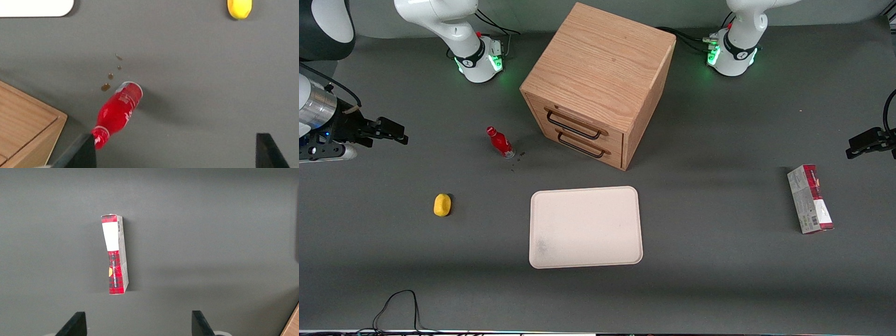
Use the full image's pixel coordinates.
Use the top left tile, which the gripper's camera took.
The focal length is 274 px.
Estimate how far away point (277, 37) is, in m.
0.536
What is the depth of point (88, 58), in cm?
56.5
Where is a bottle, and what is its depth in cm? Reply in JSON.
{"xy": [120, 110], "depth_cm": 46.3}
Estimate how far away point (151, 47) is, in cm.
55.3
